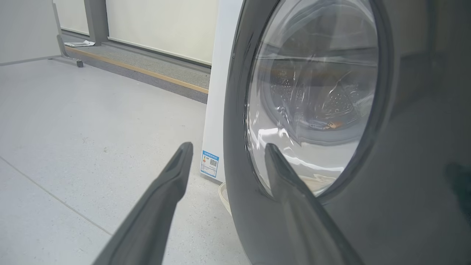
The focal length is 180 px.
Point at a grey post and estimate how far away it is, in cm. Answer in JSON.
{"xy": [98, 27], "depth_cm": 152.6}
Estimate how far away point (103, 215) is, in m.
0.566
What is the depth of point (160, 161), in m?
0.807
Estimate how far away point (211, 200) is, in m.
0.677
